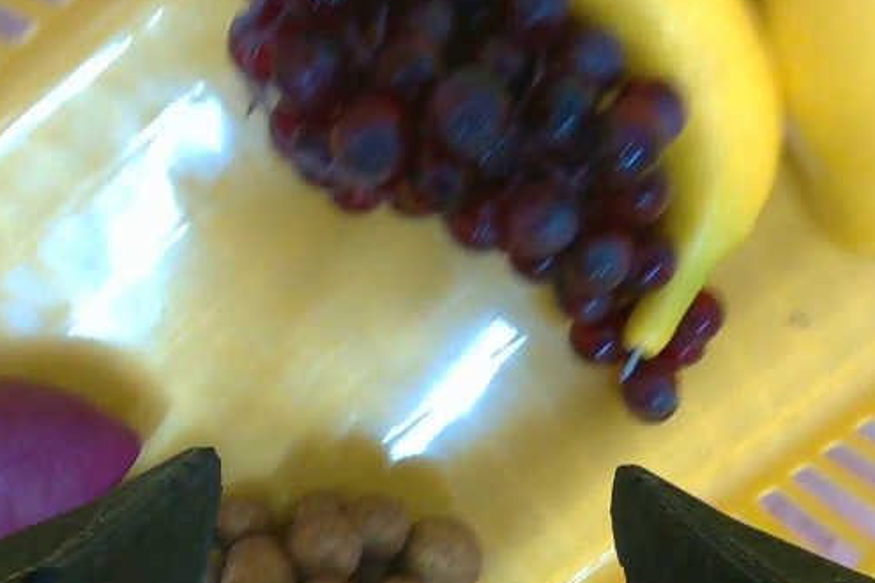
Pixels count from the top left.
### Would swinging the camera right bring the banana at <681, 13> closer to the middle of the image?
yes

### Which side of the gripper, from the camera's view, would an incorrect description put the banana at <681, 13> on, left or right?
left

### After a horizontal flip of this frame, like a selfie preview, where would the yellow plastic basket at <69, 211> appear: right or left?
right

